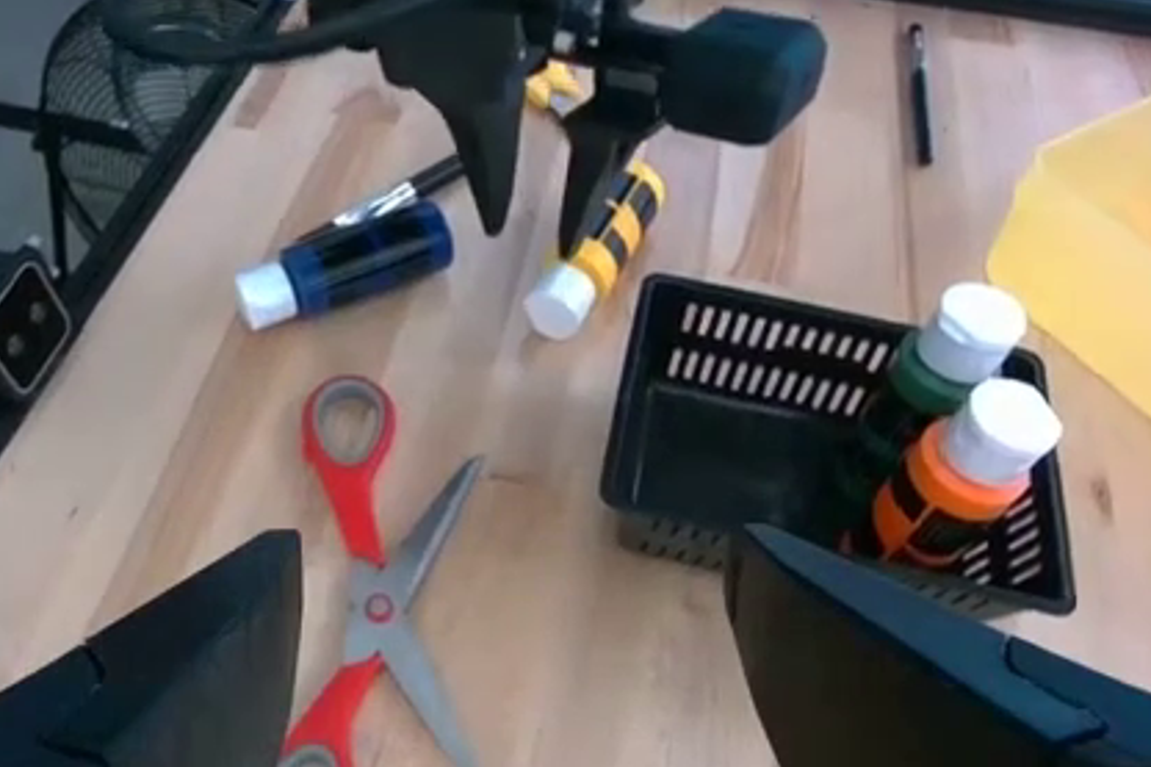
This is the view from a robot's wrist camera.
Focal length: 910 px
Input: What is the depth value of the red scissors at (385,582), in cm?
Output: roughly 33.6 cm
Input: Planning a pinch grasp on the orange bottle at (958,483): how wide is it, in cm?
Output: roughly 3.2 cm
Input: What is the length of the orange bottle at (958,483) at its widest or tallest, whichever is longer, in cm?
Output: roughly 7.6 cm
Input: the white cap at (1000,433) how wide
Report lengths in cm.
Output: roughly 3.3 cm
